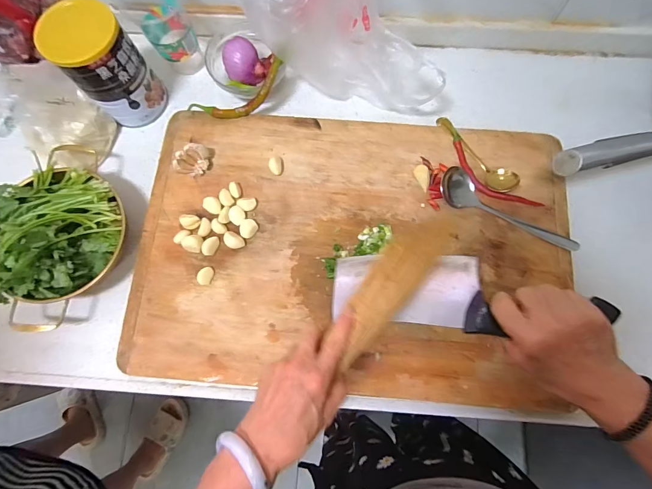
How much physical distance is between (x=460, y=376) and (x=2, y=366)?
622 millimetres

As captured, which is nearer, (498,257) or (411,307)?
(411,307)

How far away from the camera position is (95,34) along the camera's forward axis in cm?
44.9

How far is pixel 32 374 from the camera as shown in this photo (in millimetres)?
472

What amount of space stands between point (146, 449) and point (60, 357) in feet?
2.739

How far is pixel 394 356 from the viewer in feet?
1.445

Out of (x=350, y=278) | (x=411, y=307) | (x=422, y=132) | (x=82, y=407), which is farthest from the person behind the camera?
(x=82, y=407)

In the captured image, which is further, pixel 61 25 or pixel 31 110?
pixel 31 110

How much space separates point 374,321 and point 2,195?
1.723 ft

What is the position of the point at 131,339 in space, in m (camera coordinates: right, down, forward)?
(-0.258, 0.127, 0.463)

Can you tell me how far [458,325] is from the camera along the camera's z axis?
0.346 metres

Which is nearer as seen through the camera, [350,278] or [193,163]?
[350,278]

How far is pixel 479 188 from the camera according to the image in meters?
0.493

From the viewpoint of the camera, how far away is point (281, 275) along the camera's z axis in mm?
480

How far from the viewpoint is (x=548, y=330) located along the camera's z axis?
284mm

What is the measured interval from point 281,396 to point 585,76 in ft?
2.134

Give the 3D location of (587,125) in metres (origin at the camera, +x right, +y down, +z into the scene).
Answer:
(0.433, -0.197, 0.558)

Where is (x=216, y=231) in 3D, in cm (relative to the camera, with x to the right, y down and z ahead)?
(-15.3, -1.8, 49.1)

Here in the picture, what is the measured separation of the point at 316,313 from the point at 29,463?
78.2 centimetres

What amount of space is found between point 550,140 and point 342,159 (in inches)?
12.31

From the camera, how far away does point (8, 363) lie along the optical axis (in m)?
0.484

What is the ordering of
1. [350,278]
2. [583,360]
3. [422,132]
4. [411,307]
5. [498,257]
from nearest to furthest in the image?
[583,360]
[411,307]
[350,278]
[498,257]
[422,132]

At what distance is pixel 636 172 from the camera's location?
0.550m
